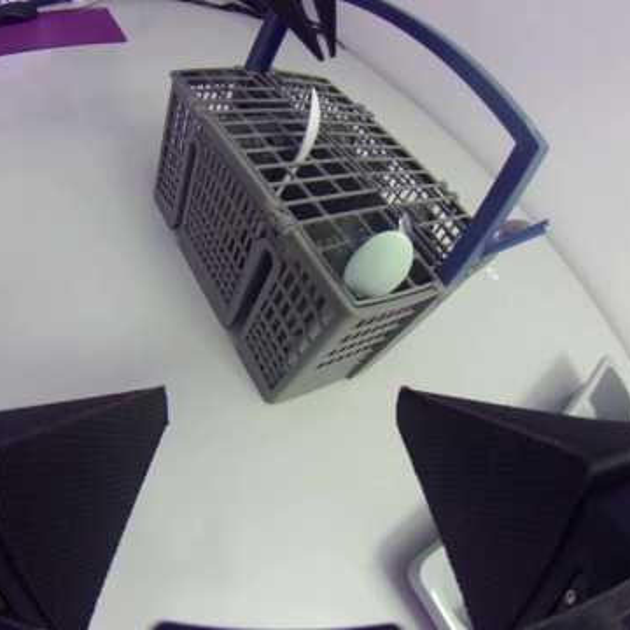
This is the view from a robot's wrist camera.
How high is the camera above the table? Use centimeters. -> About 23.4 cm.
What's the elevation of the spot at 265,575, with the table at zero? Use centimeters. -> About 0.0 cm.
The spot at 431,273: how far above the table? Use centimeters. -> About 12.1 cm.
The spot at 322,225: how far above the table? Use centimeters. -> About 11.9 cm.
